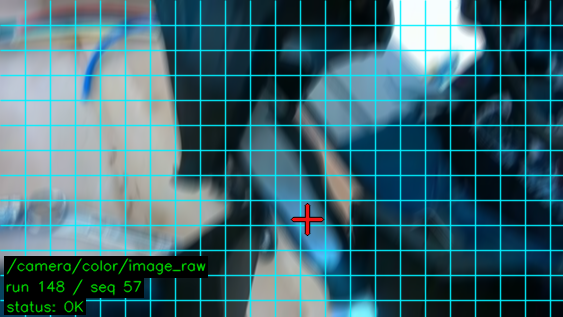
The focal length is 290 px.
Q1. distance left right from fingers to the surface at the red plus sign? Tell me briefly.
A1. Close to 2 millimetres left.

